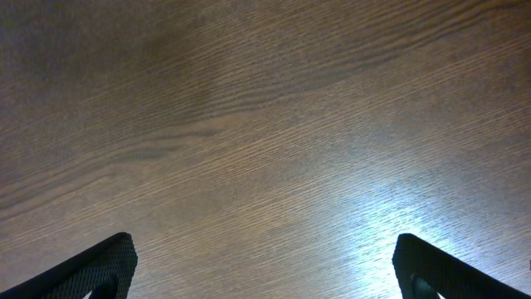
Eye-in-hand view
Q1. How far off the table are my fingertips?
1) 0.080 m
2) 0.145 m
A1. 2)

